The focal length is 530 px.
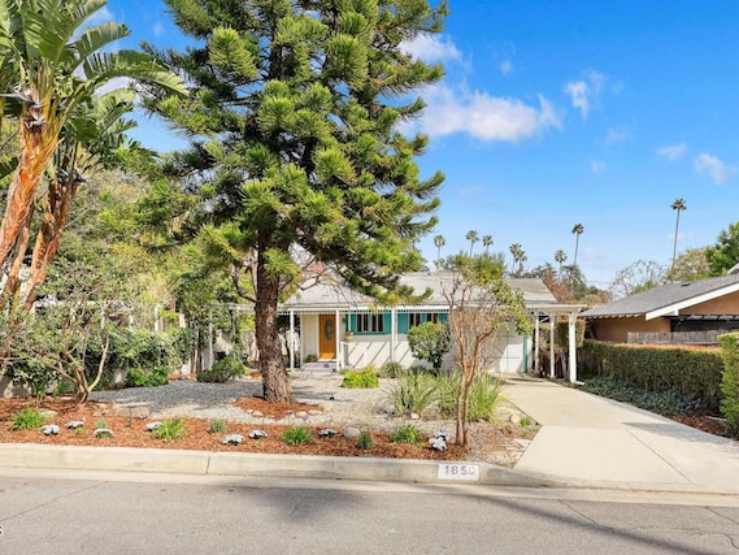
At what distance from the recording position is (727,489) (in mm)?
5776

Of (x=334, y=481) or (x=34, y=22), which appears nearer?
(x=334, y=481)

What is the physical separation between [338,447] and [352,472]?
745 mm

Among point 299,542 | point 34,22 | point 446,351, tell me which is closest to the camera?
point 299,542

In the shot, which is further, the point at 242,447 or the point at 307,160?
the point at 307,160

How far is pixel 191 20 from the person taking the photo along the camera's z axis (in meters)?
8.74

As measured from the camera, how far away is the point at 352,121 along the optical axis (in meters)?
8.73

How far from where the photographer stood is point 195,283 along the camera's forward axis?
1754 cm

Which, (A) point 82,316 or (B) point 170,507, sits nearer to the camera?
(B) point 170,507

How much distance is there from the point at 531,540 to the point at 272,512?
7.58 ft

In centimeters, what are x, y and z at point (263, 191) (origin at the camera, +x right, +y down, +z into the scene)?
(-153, -123, 753)

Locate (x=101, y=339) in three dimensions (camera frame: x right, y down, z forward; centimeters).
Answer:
(-584, 136, 1138)

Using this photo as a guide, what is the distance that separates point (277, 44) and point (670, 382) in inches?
425

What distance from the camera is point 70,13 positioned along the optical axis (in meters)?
7.74

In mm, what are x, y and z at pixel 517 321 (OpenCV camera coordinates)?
(2744, 818, 9774)

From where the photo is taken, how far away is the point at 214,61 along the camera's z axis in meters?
8.08

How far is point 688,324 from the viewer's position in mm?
15507

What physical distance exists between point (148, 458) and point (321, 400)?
534 cm

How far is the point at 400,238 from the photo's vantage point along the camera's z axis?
9577mm

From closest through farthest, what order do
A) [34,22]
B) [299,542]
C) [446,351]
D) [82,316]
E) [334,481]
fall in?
1. [299,542]
2. [334,481]
3. [34,22]
4. [82,316]
5. [446,351]

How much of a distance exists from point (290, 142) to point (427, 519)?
662 cm

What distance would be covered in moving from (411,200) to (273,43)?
3.50 metres

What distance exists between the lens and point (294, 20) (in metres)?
8.35
